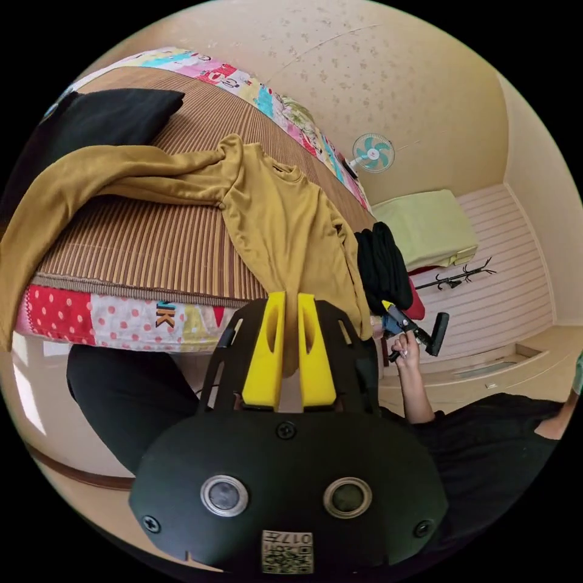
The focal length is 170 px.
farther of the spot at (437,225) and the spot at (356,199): the spot at (437,225)
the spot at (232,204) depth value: 0.28 m
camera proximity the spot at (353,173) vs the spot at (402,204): the spot at (353,173)
